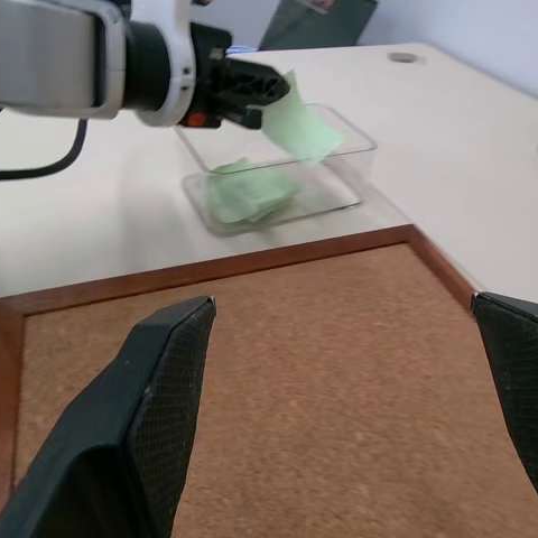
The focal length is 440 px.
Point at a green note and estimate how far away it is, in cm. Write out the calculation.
Pixel: (300, 122)
Endpoints: (278, 101), (322, 158)
Size in pixels = √((322 - 278)² + (158 - 101)²) = 72 px
Physical size ≈ 5.3 cm
Distance = focal length · physical size / size in pixels = 440 · 5.3 / 72 = 32.4 cm
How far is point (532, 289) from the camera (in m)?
0.327
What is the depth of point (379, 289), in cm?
29.4
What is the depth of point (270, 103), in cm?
31.4
